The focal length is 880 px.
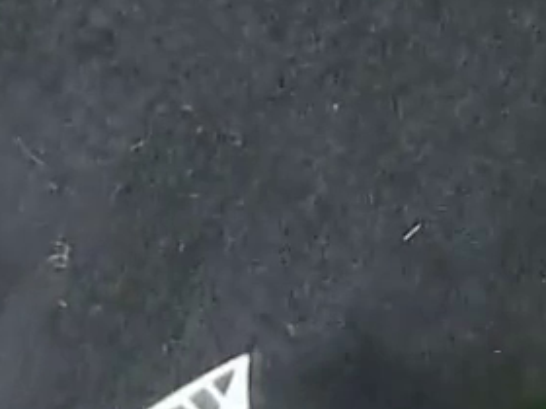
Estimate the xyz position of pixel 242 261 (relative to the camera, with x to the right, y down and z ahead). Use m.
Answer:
(-0.006, 0.011, 0.162)

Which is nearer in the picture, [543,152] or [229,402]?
[229,402]

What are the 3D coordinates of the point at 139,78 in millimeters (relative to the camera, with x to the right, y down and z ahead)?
(-24, -23, 164)

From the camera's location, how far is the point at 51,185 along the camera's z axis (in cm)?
16.1

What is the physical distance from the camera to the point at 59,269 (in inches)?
6.27

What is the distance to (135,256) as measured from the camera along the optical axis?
0.527 ft

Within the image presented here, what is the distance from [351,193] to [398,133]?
0.048 feet

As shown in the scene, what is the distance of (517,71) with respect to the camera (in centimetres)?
17.0

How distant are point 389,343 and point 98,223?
57 mm

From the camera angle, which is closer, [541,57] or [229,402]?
[229,402]

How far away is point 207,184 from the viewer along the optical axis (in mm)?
163

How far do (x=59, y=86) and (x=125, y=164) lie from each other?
0.02 m

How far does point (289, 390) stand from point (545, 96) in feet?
0.24

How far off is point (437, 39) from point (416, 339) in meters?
0.06

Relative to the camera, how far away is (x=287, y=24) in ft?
0.55

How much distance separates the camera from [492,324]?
0.541 ft

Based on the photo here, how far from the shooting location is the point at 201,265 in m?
0.16

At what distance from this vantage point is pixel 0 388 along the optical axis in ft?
0.51

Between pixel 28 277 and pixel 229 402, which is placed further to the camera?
pixel 28 277

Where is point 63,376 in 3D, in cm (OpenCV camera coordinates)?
(-3.7, 3.1, 15.8)
